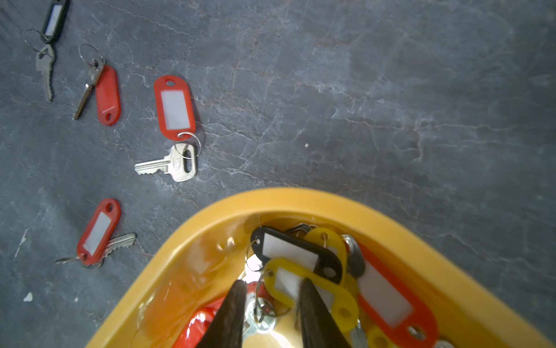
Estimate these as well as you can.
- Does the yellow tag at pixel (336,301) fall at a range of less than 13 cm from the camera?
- Yes
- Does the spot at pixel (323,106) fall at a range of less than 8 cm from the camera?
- No
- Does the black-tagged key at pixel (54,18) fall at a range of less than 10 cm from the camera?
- No
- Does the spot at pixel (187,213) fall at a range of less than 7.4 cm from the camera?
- No
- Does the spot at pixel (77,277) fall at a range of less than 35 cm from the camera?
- Yes
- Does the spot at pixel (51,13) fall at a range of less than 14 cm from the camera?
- No
